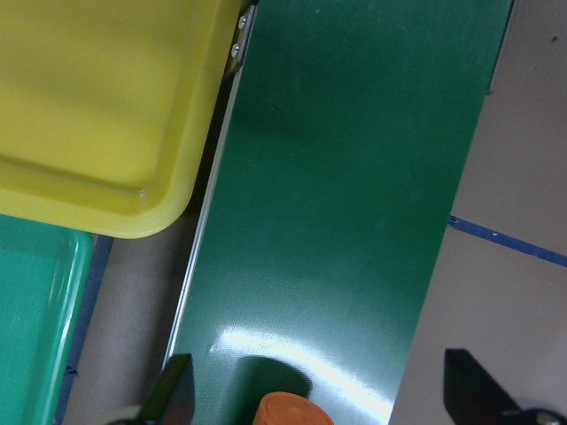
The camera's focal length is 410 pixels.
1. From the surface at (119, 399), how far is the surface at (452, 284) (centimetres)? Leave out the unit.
28.0
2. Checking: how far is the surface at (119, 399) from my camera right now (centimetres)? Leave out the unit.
28.8
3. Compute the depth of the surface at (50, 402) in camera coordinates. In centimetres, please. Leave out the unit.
25.2
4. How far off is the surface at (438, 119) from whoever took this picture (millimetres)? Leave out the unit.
250
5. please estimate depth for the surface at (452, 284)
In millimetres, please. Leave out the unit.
357
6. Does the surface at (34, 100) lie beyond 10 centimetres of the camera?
Yes.
